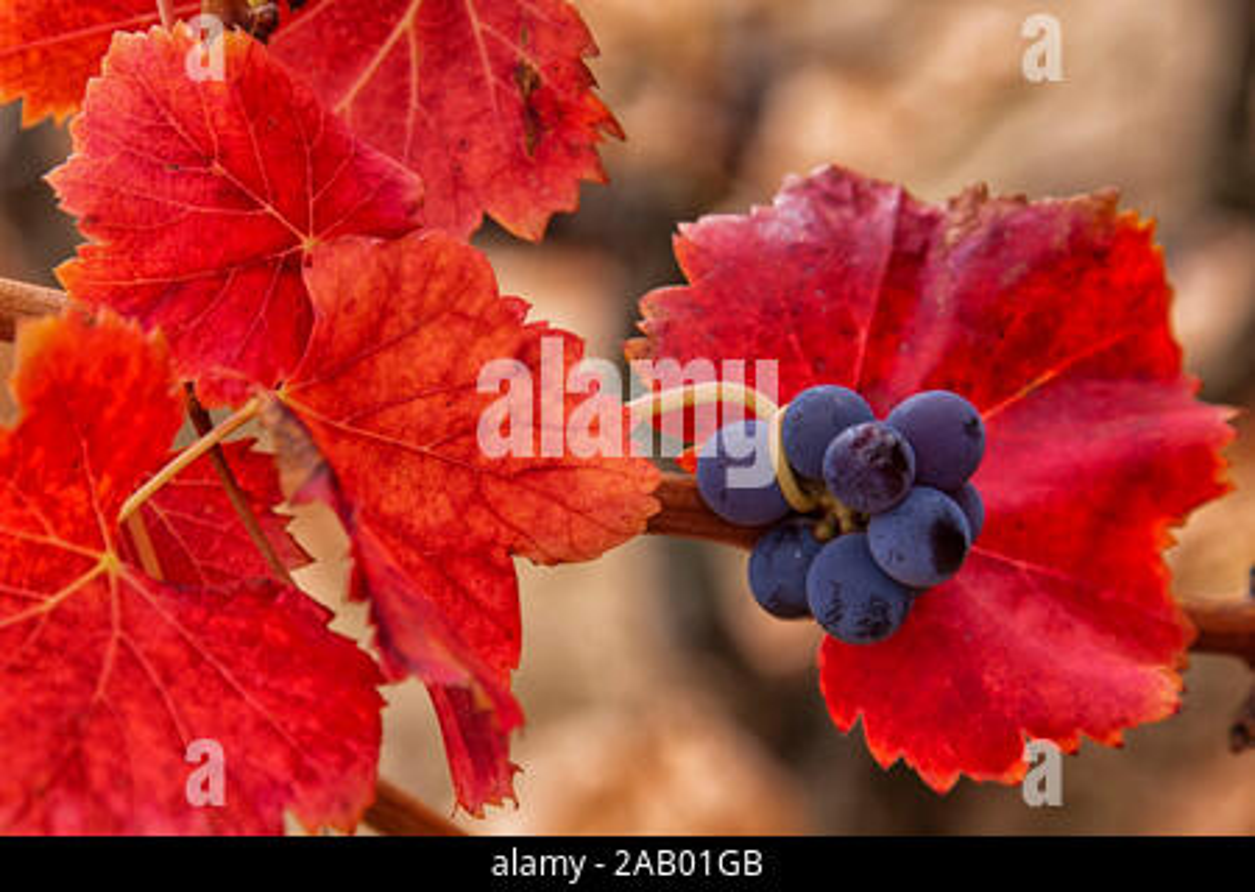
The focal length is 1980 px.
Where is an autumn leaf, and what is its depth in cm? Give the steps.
Position in the image: (1041, 469)
Opposite edges: (852, 174), (1119, 737)
Apparent size = sqrt((1119 - 852)^2 + (737 - 174)^2) = 623 px
Real size ≈ 8.7 cm
Depth = focal length * real size / apparent size = 1980 * 8.7 / 623 = 27.7 cm
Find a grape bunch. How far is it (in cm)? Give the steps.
Position in the image: (857, 503)
Opposite edges: (718, 514), (971, 486)
Apparent size = sqrt((971 - 718)^2 + (514 - 486)^2) = 255 px
Real size ≈ 3.3 cm
Depth = focal length * real size / apparent size = 1980 * 3.3 / 255 = 25.6 cm
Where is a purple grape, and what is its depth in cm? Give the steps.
Position in the image: (854, 592)
Opposite edges: (824, 547), (888, 636)
Apparent size = sqrt((888 - 824)^2 + (636 - 547)^2) = 110 px
Real size ≈ 1.4 cm
Depth = focal length * real size / apparent size = 1980 * 1.4 / 110 = 25.2 cm
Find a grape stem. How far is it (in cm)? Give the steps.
Position in the image: (743, 400)
Opposite edges: (648, 394), (818, 500)
Apparent size = sqrt((818 - 648)^2 + (500 - 394)^2) = 200 px
Real size ≈ 2.6 cm
Depth = focal length * real size / apparent size = 1980 * 2.6 / 200 = 25.7 cm
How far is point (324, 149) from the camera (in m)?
0.254
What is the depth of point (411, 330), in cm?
24.3
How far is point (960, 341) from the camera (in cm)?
28.2
